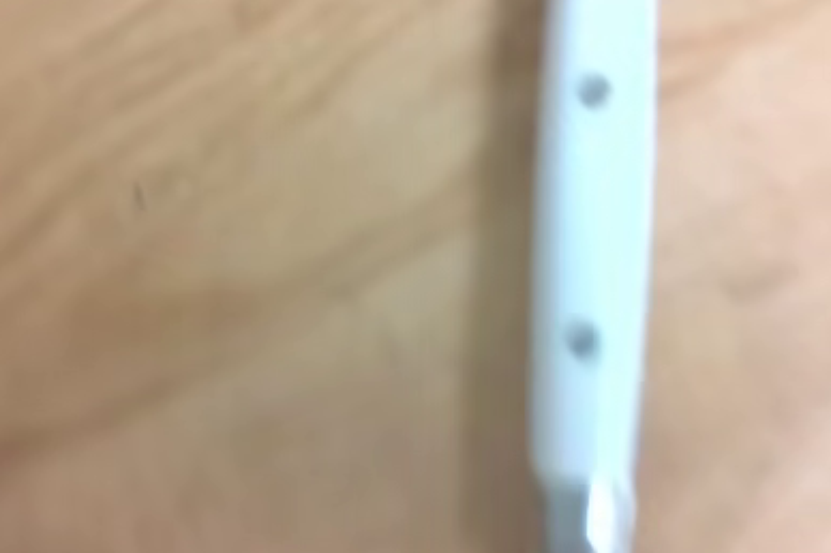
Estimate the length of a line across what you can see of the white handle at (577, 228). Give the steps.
Real span ≈ 1.6 cm
Endpoints: (537, 227), (650, 231)
Span in pixels = sqrt((650 - 537)^2 + (231 - 227)^2) = 113 px
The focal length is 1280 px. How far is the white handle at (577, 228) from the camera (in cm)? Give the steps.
Distance = focal length * real span / span in pixels = 1280 * 1.6 / 113 = 18.1 cm
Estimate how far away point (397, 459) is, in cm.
19.4
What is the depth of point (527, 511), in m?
0.191
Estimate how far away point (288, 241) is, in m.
0.199
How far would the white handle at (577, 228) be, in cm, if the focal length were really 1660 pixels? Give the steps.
Distance = focal length * real span / span in pixels = 1660 * 1.6 / 113 = 23.5 cm
